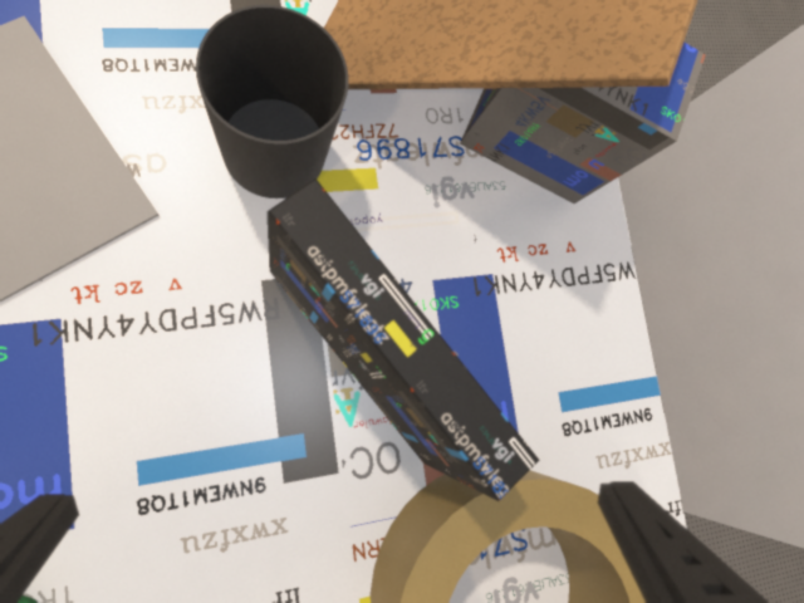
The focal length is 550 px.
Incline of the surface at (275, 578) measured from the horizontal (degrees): 0
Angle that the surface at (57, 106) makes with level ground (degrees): 0
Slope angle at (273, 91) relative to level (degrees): 87
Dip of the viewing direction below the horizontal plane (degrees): 74
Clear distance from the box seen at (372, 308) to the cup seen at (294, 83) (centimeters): 2.2
